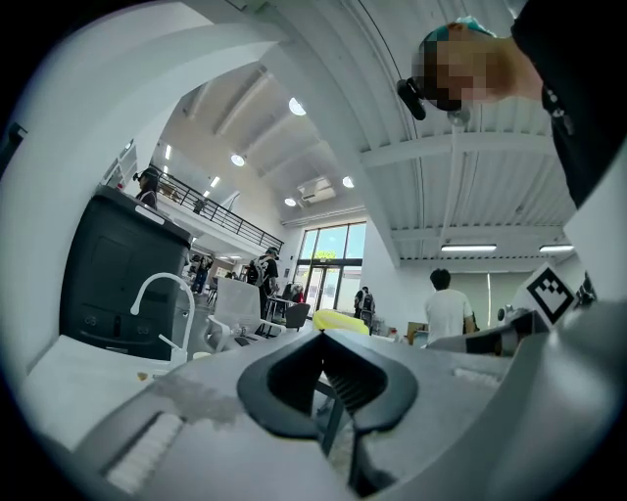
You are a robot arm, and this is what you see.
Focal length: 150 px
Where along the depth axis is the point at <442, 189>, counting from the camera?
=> Approx. 1.61 metres
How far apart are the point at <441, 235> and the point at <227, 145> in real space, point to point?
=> Approx. 7.32 metres
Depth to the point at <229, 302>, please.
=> Approx. 1.07 metres
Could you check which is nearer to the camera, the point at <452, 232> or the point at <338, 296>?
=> The point at <452, 232>
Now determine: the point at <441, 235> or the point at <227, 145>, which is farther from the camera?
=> The point at <227, 145>
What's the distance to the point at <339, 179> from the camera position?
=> Approx. 5.14 metres
